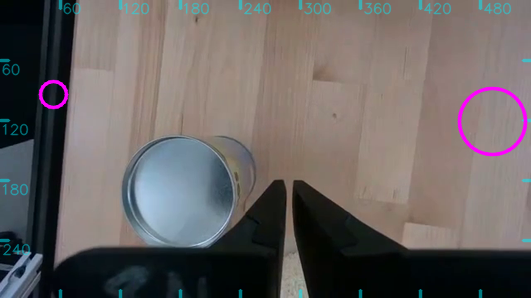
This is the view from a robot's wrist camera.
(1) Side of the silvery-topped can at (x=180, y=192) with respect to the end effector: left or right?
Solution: Left
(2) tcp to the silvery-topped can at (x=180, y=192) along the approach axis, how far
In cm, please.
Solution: 4 centimeters
